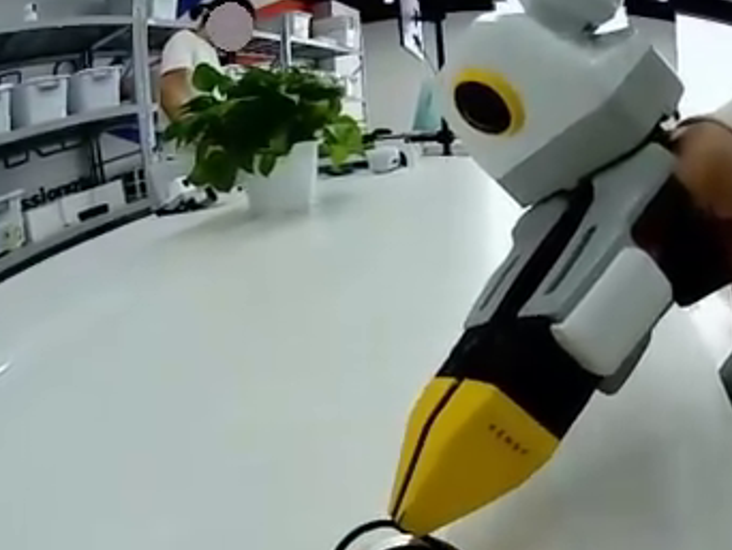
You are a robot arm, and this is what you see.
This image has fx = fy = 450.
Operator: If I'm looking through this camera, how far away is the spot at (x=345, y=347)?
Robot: approximately 11.6 inches
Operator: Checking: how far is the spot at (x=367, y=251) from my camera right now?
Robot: approximately 20.1 inches
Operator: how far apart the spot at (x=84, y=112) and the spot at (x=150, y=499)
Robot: approximately 92.4 inches
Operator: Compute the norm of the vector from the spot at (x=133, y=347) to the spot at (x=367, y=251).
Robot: approximately 10.7 inches
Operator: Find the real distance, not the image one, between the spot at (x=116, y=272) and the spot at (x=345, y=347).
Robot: approximately 18.8 inches
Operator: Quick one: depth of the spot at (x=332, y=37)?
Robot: approximately 157.6 inches
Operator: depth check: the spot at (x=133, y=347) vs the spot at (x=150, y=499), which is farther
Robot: the spot at (x=133, y=347)
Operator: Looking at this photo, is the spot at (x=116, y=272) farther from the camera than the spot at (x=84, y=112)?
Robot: nope
